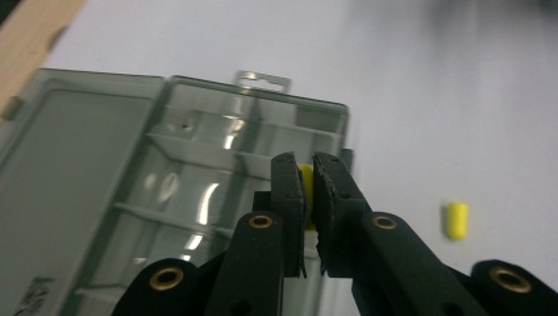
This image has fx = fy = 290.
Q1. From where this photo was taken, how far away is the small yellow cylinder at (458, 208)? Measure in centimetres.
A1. 19.8 centimetres

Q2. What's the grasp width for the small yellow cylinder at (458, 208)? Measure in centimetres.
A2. 1.4 centimetres

